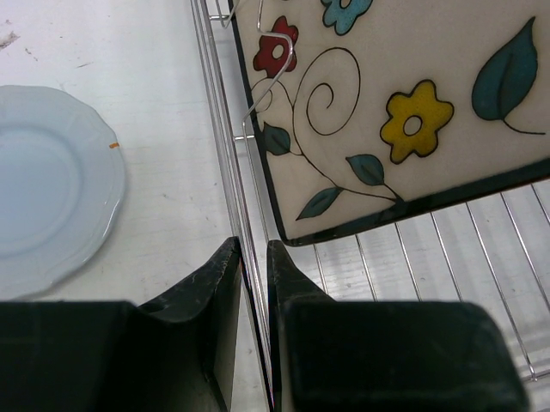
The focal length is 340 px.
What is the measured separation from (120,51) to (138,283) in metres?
0.190

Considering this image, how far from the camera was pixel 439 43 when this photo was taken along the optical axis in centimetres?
13.4

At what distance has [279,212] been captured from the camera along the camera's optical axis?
215 millimetres

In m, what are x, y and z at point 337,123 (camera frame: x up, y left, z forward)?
(0.045, -0.036, 0.178)

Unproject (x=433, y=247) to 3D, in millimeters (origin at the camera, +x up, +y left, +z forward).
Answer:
(-29, -126, 256)

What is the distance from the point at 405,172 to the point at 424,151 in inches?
0.49

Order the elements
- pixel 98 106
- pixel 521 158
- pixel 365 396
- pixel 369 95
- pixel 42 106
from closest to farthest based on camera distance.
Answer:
pixel 365 396
pixel 521 158
pixel 369 95
pixel 42 106
pixel 98 106

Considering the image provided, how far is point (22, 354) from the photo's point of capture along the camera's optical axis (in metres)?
0.031

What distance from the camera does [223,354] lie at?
0.292 ft

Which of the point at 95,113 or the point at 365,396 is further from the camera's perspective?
the point at 95,113

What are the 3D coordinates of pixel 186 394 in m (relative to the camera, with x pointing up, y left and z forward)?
(-0.035, 0.015, 0.063)

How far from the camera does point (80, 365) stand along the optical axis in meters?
0.031

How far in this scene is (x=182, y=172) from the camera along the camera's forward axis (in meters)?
0.250

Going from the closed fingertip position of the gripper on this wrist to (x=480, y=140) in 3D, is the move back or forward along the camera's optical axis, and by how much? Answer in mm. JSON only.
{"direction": "back", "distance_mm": 27}

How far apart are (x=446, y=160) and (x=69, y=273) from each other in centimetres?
21.9

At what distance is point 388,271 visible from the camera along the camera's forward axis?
245mm

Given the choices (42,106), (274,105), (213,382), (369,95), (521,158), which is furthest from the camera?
(42,106)

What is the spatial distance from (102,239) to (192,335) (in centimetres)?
18.7

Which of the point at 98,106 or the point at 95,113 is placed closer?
the point at 95,113

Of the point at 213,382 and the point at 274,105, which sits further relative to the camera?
the point at 274,105

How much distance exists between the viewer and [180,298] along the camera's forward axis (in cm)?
8.2

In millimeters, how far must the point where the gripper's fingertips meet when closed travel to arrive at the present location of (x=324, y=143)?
74

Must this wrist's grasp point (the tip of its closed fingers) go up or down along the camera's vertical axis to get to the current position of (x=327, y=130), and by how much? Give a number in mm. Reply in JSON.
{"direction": "up", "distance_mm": 59}

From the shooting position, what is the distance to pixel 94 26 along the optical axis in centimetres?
27.9

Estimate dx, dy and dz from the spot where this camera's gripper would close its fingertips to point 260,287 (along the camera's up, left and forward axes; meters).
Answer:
(-0.036, 0.000, 0.077)

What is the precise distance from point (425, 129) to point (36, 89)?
0.256 meters

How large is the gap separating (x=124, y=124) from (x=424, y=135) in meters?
0.212
